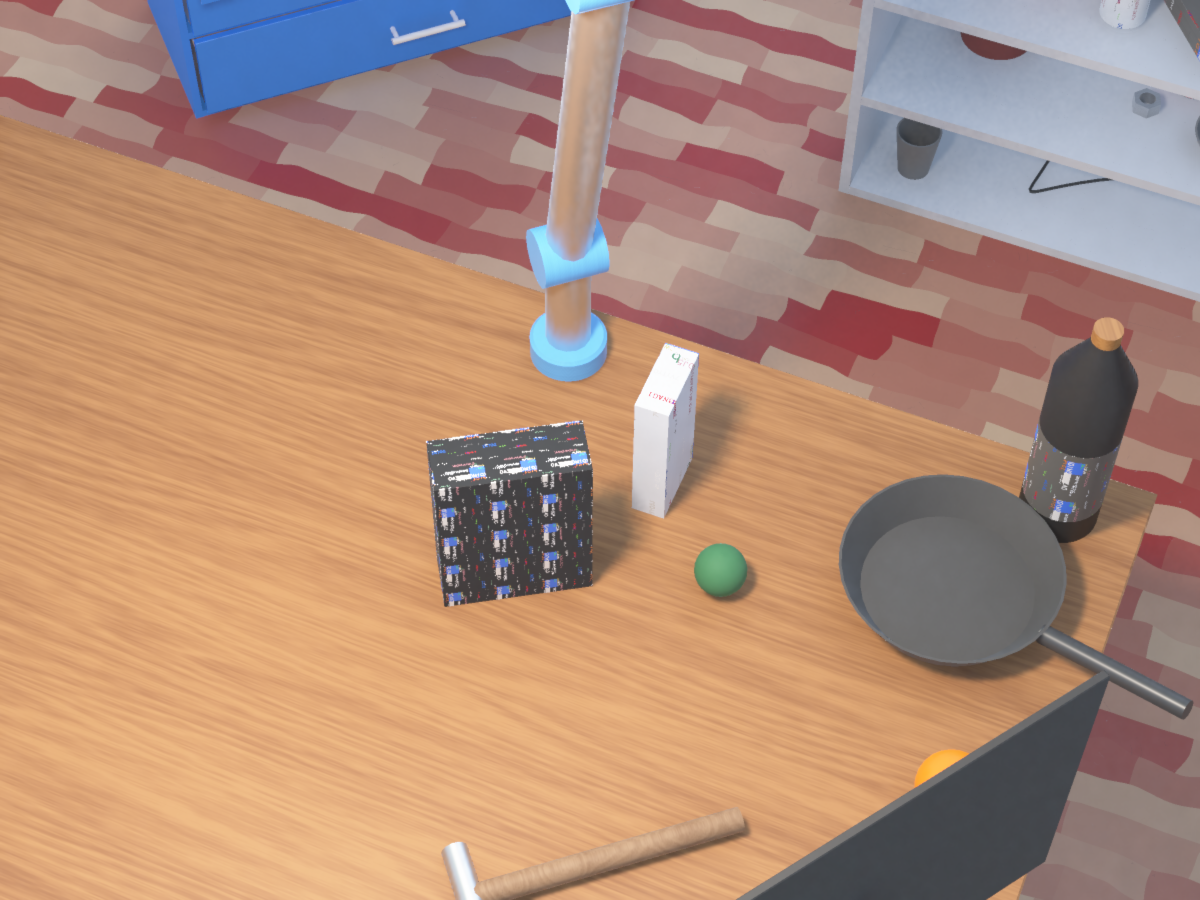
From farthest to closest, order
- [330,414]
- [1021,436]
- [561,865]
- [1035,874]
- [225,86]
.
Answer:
[225,86] > [1021,436] > [1035,874] > [330,414] > [561,865]

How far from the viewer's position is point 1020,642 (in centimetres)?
240.4

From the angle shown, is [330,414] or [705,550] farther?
[330,414]

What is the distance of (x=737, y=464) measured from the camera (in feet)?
8.433

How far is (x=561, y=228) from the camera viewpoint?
243.4cm

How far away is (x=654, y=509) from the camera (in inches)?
99.15

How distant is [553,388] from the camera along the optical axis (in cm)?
263.3

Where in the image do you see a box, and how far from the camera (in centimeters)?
[512, 512], 233.7 centimeters

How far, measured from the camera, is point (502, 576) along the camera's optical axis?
2.427 meters

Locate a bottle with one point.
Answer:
(1080,432)

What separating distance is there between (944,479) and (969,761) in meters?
0.673

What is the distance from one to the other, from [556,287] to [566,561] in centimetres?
31.6

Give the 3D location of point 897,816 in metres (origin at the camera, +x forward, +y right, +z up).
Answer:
(1.862, 0.240, -0.296)

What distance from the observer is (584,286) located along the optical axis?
2.541 meters

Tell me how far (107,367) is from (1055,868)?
1344 millimetres

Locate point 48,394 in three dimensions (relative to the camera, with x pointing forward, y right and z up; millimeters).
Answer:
(2624, -627, 63)

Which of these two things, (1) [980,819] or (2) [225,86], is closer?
(1) [980,819]

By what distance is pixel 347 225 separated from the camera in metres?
3.605

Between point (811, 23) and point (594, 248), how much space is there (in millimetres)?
1520
